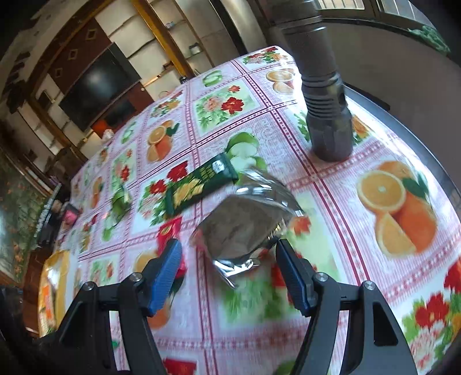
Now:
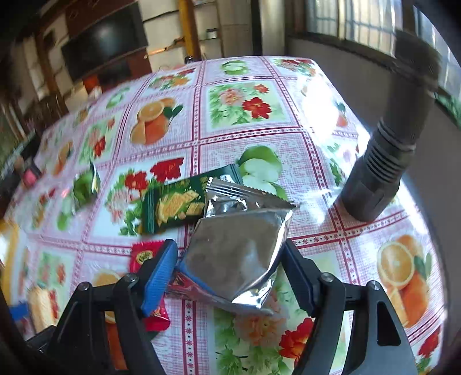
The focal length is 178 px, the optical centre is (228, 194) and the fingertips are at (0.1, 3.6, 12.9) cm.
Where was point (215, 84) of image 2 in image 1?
[199, 98]
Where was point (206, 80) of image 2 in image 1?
[192, 97]
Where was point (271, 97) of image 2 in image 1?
[242, 92]
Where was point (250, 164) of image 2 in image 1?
[234, 148]
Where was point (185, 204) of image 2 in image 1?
[191, 188]
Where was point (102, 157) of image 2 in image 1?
[129, 180]
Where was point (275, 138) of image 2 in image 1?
[250, 123]
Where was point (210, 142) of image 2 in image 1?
[203, 143]
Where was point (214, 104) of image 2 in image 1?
[201, 114]
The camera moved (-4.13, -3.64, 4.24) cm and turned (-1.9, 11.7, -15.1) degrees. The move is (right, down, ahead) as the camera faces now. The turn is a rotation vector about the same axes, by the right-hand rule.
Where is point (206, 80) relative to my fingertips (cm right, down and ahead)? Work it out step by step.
Same point in image 1: (192, 97)
Lens distortion: too large to triangulate
Depth ≈ 24.4 cm
Right of the camera ≈ -3.6 cm
Down from the camera ≈ -18.6 cm
Offset = (right, down, depth) - fingertips = (-3.6, -18.6, 24.4) - (0.1, 3.6, 12.9) = (-3.7, -22.2, 11.5) cm
Between the fingers? no
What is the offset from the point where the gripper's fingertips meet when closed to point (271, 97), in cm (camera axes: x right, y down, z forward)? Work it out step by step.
Same point in image 1: (242, 92)
Lens distortion: large, but it mostly cancels out here
With the camera's turn undone = (242, 92) rotated by (1.9, -11.7, 15.1) degrees = (233, 88)
Disparity in x = 233 - 271 = -38 px
Pixels from centre = 233 - 228 = 5 px
Depth = (focal length * move right - pixels from centre * move ahead) / disparity = (178 * (-4.13) - 5 * 4.24) / (-38) = (-735.14 - 21.2) / (-38) = -756.34 / (-38) = 19.9 cm
Right of the camera ≈ 5.6 cm
Down from the camera ≈ -12.6 cm
Offset = (right, down, depth) - fingertips = (5.6, -12.6, 19.9) - (0.1, 3.6, 12.9) = (5.5, -16.2, 7.0) cm
Between the fingers? no
